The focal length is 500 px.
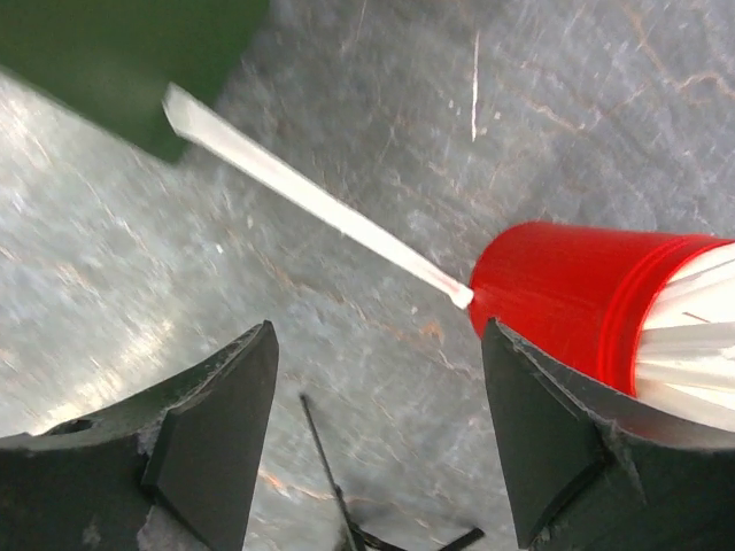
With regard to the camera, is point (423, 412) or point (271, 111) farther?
point (423, 412)

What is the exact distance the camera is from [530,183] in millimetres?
349

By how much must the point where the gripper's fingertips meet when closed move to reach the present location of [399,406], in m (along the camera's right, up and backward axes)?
(0.019, -0.076, -0.202)

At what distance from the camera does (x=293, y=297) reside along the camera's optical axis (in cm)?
32.0

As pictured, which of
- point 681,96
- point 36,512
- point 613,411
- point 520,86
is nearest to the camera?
point 36,512

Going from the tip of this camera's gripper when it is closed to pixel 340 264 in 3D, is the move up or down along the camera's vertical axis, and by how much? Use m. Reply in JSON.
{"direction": "up", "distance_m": 0.024}

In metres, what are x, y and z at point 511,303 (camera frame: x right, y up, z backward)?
(0.087, -0.017, -0.296)

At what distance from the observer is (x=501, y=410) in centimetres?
12.3

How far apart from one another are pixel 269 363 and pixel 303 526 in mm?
259

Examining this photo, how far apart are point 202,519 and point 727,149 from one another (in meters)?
0.465

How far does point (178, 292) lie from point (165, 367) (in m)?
0.048

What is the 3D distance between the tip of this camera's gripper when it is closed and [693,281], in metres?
0.137

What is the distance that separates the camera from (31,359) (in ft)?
0.942

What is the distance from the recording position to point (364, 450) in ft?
1.146

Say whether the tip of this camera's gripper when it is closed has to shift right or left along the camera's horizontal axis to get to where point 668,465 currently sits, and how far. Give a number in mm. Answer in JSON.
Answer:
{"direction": "right", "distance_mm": 28}

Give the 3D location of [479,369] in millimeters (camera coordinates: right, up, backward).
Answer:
(83, -69, -363)

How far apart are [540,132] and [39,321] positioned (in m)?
0.338

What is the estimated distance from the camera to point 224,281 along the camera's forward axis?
0.307 metres

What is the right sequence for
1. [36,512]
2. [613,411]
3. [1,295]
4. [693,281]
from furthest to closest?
[1,295] > [693,281] > [613,411] > [36,512]

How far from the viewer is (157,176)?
289mm

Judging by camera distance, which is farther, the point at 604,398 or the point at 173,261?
the point at 173,261

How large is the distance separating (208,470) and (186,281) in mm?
228

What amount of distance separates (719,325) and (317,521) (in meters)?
0.286

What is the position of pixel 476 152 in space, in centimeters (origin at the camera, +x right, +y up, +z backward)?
(7.4, 8.4, -33.6)

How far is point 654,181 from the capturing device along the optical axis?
1.237 ft

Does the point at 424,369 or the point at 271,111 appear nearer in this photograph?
the point at 271,111

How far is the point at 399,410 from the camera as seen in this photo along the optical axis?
35.1cm
